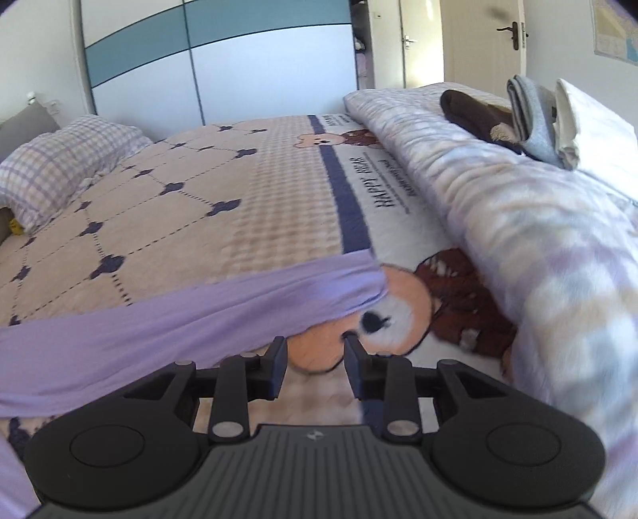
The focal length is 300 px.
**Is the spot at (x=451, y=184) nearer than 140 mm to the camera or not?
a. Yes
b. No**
b.

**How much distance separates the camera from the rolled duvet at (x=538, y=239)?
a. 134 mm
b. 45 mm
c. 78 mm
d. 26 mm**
a.

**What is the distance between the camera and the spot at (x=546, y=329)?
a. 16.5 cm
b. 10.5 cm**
b.

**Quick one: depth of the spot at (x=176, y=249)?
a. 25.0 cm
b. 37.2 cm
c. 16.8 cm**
b.

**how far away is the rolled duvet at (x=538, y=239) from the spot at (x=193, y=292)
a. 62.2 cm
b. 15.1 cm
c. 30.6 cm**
c.

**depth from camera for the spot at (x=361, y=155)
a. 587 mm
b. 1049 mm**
a.

